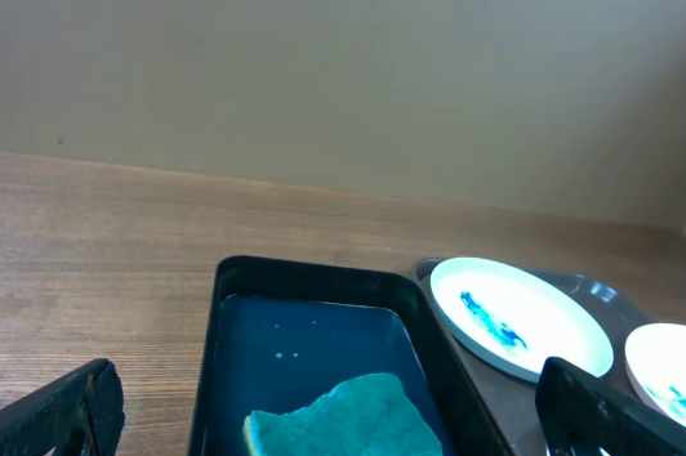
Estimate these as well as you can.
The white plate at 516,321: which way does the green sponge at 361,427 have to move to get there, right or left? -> Right
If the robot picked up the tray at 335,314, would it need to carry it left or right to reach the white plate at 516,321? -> Right
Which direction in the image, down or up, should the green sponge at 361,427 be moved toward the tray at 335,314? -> Up
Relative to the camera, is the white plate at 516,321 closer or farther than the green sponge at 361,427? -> Farther
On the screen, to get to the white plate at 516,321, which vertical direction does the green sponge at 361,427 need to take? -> Up
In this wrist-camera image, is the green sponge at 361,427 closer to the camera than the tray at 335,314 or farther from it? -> Closer
